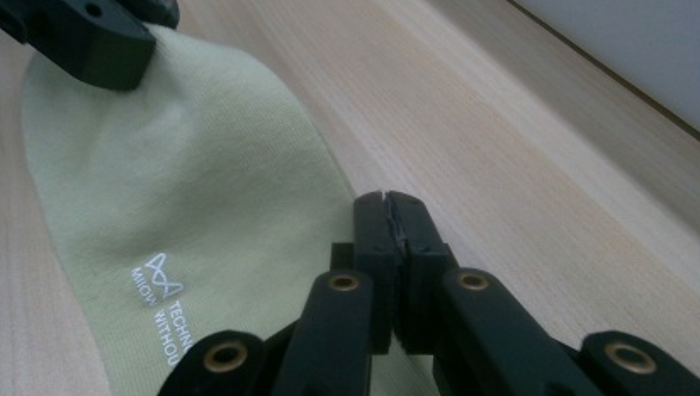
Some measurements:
Along the viewing direction, how far away is the spot at (165, 77)? No need to be exact.
=> ~9 centimeters
Along the viewing direction, how far away is the spot at (141, 291)? No need to be exact.
=> ~10 centimeters
Along the viewing direction, how far away is the spot at (486, 213)? No need to be exact.
=> ~12 centimeters
Along the viewing direction, how far away is the spot at (485, 203)? No need to be exact.
=> ~12 centimeters
Along the viewing direction, how far away is the spot at (260, 315)? No need to be exact.
=> ~9 centimeters
Along the viewing direction, how far away is the spot at (301, 267)? No need to be exact.
=> ~10 centimeters
